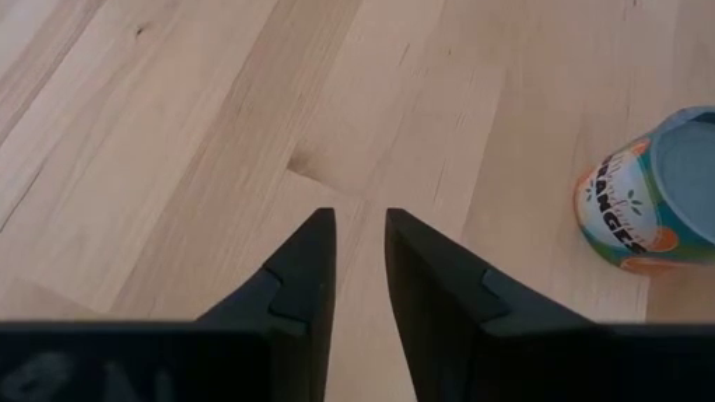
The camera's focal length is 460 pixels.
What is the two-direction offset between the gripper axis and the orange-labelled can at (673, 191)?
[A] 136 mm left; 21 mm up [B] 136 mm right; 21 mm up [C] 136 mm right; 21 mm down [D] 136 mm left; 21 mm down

C

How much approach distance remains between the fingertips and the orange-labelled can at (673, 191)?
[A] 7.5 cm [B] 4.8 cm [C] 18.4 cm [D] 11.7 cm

A

